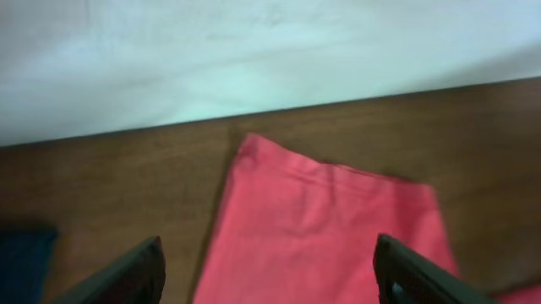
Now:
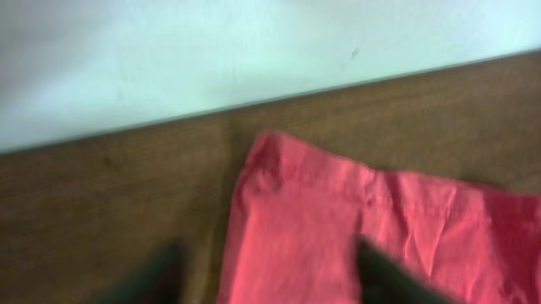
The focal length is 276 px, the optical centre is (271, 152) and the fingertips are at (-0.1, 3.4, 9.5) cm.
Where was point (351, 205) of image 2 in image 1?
[300, 183]
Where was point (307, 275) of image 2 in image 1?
[268, 223]
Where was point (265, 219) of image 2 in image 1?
[246, 187]
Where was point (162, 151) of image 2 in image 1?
[188, 140]
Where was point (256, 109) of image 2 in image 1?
[249, 117]
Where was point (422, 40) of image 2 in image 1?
[359, 80]
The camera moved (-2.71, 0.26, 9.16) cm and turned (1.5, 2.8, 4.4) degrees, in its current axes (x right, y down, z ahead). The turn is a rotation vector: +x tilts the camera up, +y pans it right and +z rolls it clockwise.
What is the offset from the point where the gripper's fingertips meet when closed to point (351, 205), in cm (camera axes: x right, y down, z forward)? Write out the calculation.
In image 1: (300, 183)
Lens distortion: small
With the camera's turn undone = (300, 183) rotated by (-1.5, -2.8, -4.4) degrees = (289, 188)
Parallax in x = 289 - 351 = -62 px
Pixels from centre = 289 - 271 = 18 px
Depth = (focal length * move right - pixels from centre * move ahead) / parallax = (276 * (-2.71) - 18 * 9.16) / (-62) = (-747.96 - 164.88) / (-62) = -912.84 / (-62) = 14.7 cm
Right of the camera = (x - centre x) * depth / focal length = (351 - 271) * 14.7 / 276 = 4.3 cm
Down from the camera = (y - centre y) * depth / focal length = (205 - 152) * 14.7 / 276 = 2.8 cm
From the fingertips = (right, down, depth) - fingertips = (4.3, 2.8, 14.7) - (-0.1, 3.4, 9.5) = (4.4, -0.6, 5.2) cm
Is that point where the fingertips would close? no
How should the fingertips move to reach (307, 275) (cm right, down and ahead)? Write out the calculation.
In image 1: (268, 223)
Lens distortion: small
With the camera's turn undone = (268, 223) rotated by (-1.5, -2.8, -4.4) degrees = (260, 231)
Parallax in x = 260 - 307 = -47 px
Pixels from centre = 260 - 271 = -11 px
Depth = (focal length * move right - pixels from centre * move ahead) / parallax = (276 * (-2.71) - (-11) * 9.16) / (-47) = (-747.96 - (-100.76)) / (-47) = -647.2 / (-47) = 13.8 cm
Right of the camera = (x - centre x) * depth / focal length = (307 - 271) * 13.8 / 276 = 1.8 cm
Down from the camera = (y - centre y) * depth / focal length = (275 - 152) * 13.8 / 276 = 6.2 cm
From the fingertips = (right, down, depth) - fingertips = (1.8, 6.2, 13.8) - (-0.1, 3.4, 9.5) = (1.9, 2.8, 4.3) cm
Is that point where the fingertips would close? no
